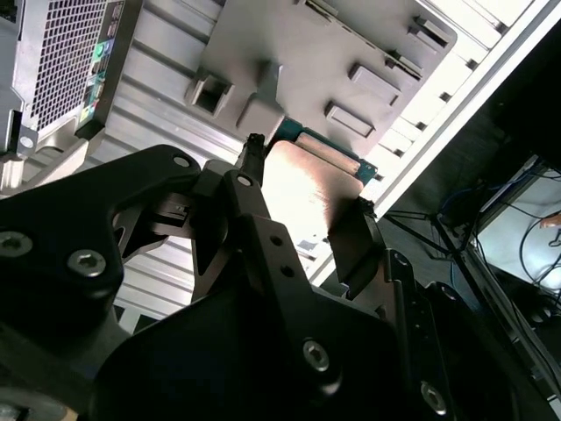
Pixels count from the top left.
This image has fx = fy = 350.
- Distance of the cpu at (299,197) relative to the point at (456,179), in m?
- The direct distance between the point at (456,179) and the cpu at (299,197) works out to 1.443 meters.
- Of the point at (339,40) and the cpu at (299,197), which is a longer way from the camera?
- As for the point at (339,40) and the cpu at (299,197), the farther away is the point at (339,40).
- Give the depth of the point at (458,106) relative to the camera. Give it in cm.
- The estimated depth of the point at (458,106) from the camera is 39.5 centimeters.
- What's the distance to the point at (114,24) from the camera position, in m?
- The range from the camera to the point at (114,24) is 0.325 meters.
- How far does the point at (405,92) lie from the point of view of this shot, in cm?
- The depth of the point at (405,92) is 37.6 centimeters.
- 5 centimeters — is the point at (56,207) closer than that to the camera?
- no
